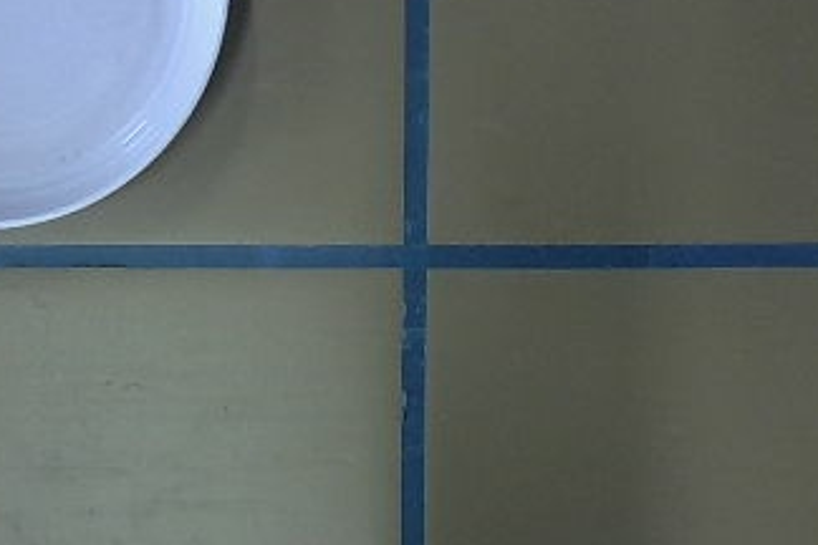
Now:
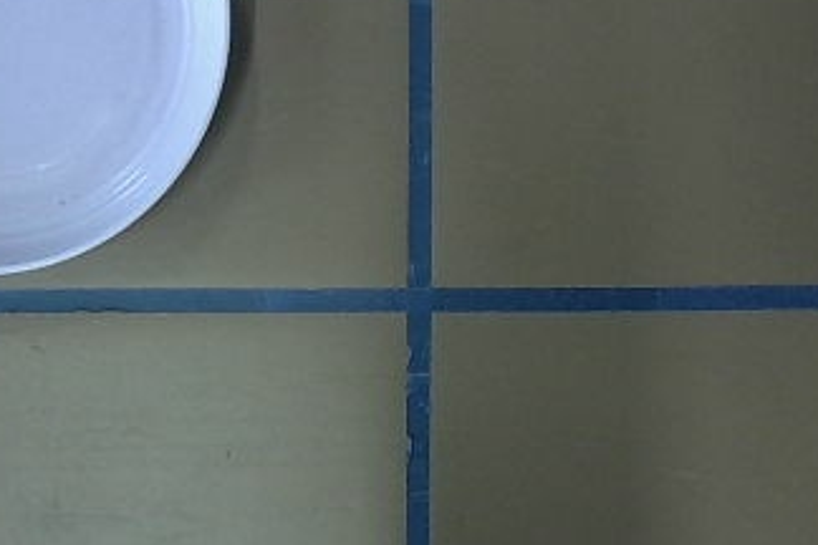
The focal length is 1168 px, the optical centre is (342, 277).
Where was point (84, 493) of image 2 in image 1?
[84, 446]
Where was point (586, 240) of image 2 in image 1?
[580, 199]
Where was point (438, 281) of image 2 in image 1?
[433, 238]
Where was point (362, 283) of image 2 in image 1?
[358, 240]
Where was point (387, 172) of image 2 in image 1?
[383, 131]
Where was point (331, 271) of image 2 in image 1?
[328, 228]
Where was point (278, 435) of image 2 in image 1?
[276, 389]
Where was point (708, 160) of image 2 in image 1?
[699, 119]
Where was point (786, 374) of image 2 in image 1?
[775, 331]
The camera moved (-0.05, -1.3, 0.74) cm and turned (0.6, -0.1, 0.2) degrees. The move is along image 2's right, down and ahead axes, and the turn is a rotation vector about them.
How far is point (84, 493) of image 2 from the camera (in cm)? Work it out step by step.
In image 1: (84, 446)
Lens distortion: small
Corrected for the turn = (84, 446) rotated by (-0.6, 0.1, -0.2) degrees = (86, 459)
Parallax in y = 459 - 493 = -34 px
Pixels from centre = 459 - 277 = 182 px
Depth = (focal length * move down - pixels from centre * move ahead) / parallax = (1168 * (-1.3) - 182 * 0.74) / (-34) = (-1518.4 - 134.68) / (-34) = -1653.08 / (-34) = 48.6 cm
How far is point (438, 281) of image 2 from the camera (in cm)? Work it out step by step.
In image 1: (433, 238)
Lens distortion: small
Corrected for the turn = (433, 238) rotated by (-0.6, 0.1, -0.2) degrees = (435, 250)
Parallax in y = 250 - 281 = -31 px
Pixels from centre = 250 - 277 = -27 px
Depth = (focal length * move down - pixels from centre * move ahead) / parallax = (1168 * (-1.3) - (-27) * 0.74) / (-31) = (-1518.4 - (-19.98)) / (-31) = -1498.42 / (-31) = 48.3 cm
